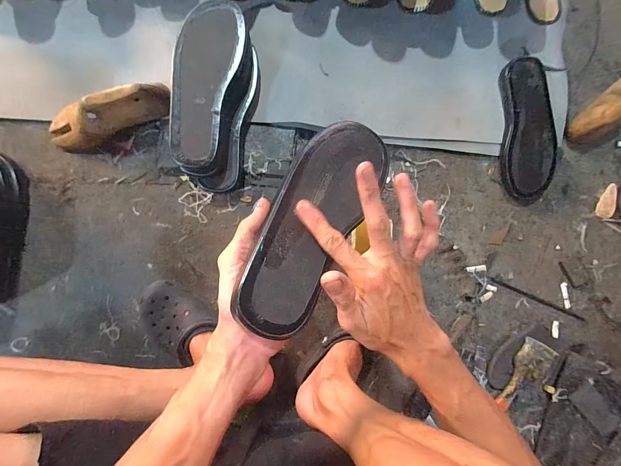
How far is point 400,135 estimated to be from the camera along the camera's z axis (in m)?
0.56

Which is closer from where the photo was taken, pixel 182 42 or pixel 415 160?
pixel 182 42

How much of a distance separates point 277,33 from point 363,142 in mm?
330

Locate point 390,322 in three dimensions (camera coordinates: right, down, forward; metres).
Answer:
(0.075, 0.084, 0.283)

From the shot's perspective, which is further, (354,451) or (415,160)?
(415,160)

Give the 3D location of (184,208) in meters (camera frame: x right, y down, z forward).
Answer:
(-0.226, -0.045, 0.542)

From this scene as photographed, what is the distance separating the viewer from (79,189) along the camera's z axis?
1.776 ft

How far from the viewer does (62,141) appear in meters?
0.52

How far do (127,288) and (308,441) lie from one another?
39.4 centimetres

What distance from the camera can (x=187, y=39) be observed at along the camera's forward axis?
449 millimetres

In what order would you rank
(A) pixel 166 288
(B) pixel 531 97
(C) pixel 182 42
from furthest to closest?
(B) pixel 531 97 > (A) pixel 166 288 > (C) pixel 182 42

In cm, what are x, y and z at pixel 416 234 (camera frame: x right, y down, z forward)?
(9.5, 0.1, 26.8)

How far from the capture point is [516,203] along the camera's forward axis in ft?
1.95

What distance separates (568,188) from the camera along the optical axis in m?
0.61

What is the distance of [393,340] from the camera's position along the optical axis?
0.963 feet

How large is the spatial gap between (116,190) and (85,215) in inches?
2.67

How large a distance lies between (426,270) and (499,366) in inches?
9.44

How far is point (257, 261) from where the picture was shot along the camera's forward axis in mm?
260

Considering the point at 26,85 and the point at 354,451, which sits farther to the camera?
the point at 26,85

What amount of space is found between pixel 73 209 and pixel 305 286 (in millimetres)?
497

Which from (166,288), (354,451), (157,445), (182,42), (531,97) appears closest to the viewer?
(157,445)

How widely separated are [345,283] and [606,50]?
2.594ft

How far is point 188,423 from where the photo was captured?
0.877 feet
